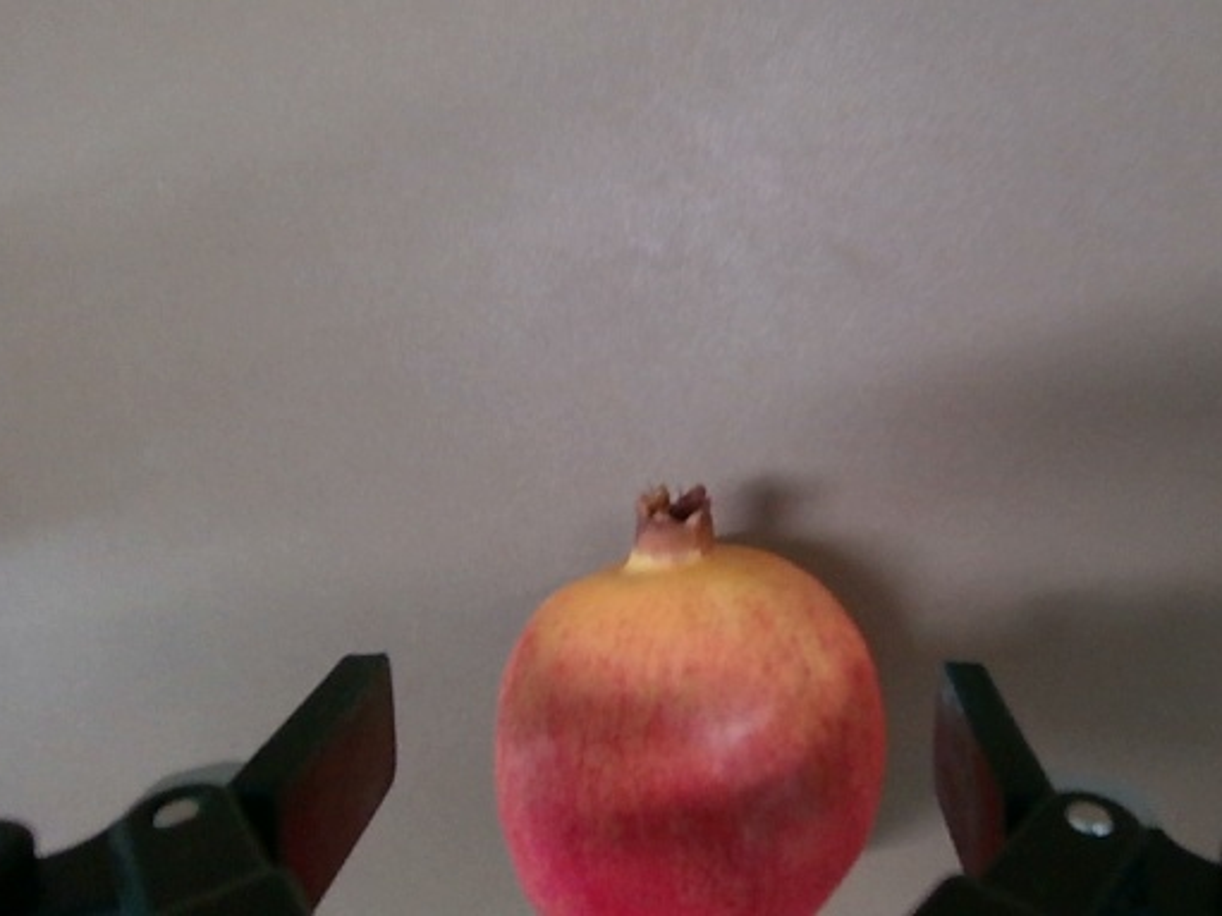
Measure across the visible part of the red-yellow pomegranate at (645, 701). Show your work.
Physical size ≈ 6.7 cm
Endpoints: (498, 701), (878, 701)
Size in the image = 878 - 498 = 380 px
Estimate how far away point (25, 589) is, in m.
0.27
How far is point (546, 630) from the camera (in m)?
0.16
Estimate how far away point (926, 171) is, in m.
0.20
